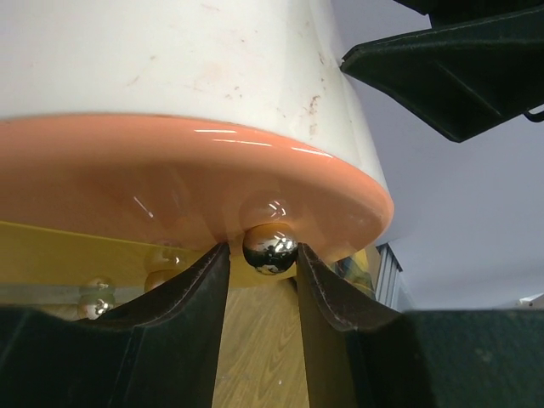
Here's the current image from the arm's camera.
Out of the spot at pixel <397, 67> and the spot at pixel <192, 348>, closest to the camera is the spot at pixel <192, 348>.
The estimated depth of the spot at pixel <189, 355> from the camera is 0.082 meters.
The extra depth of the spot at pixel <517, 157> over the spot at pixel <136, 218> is 0.510 meters.
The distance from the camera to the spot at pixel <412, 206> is 0.757 meters.
